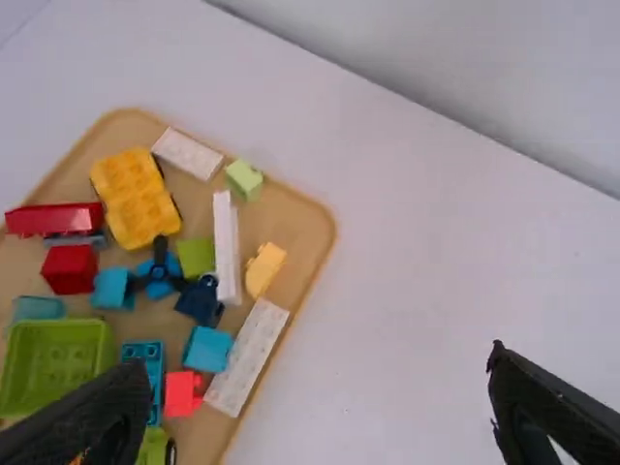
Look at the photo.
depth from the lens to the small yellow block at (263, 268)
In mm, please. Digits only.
328
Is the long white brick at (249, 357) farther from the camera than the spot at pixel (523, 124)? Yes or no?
No
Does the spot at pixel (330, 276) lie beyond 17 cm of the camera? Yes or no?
Yes
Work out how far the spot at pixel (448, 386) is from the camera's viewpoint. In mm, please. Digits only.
351
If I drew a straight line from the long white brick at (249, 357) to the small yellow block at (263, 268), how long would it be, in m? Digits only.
0.076
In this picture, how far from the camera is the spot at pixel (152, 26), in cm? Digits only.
44.0
